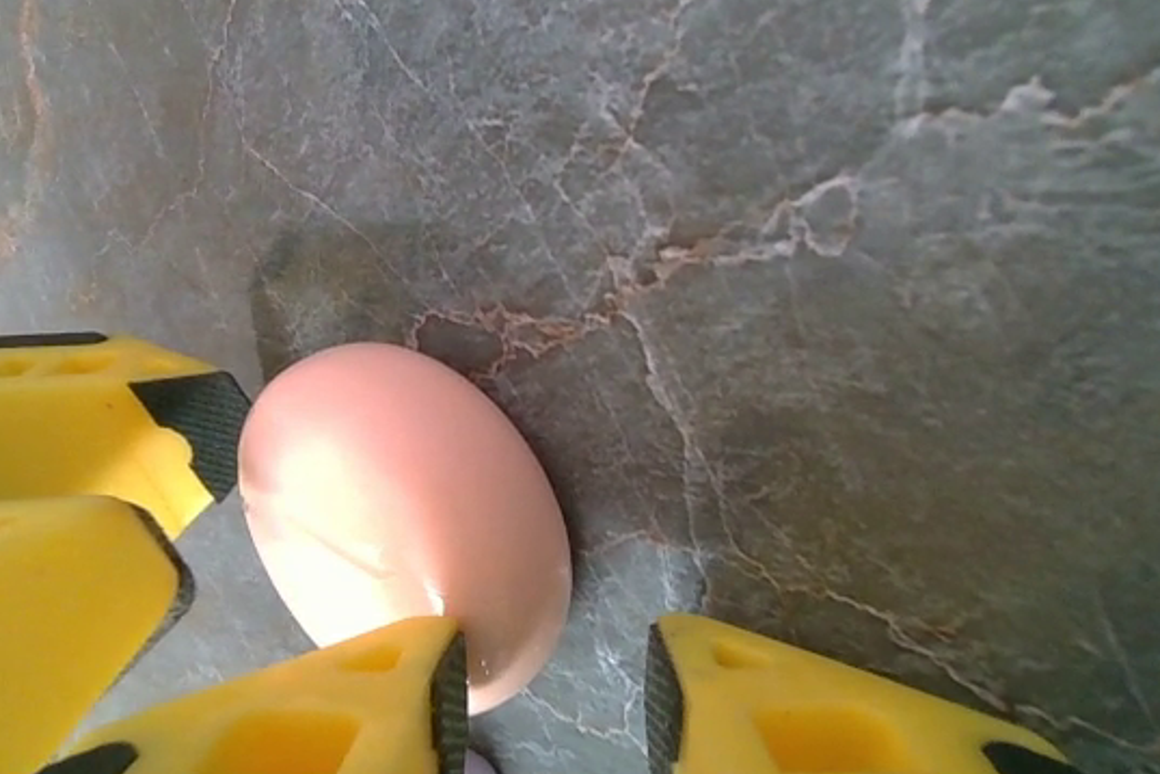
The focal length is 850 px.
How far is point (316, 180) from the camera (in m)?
0.12
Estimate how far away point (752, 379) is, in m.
0.08
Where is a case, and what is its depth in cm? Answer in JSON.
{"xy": [405, 513], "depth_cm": 9.4}
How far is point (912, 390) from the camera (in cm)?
6.7
